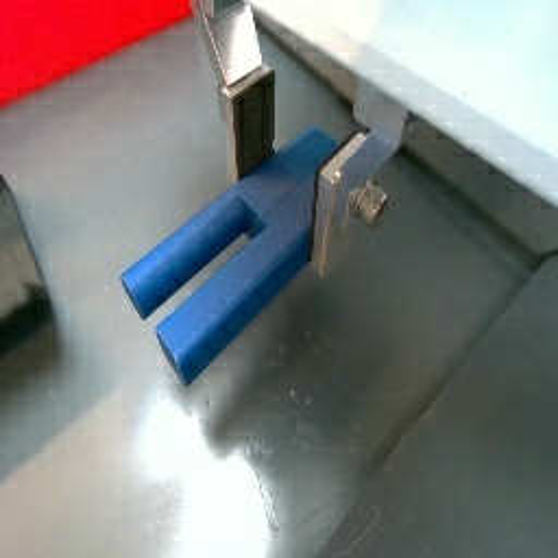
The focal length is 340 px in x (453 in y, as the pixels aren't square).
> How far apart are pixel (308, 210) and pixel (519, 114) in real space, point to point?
0.081 metres
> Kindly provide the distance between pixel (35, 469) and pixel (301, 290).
0.128 metres
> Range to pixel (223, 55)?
0.122 metres
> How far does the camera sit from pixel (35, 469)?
0.136 metres
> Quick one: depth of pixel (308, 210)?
0.132 metres
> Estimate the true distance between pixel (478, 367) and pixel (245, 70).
0.129 metres
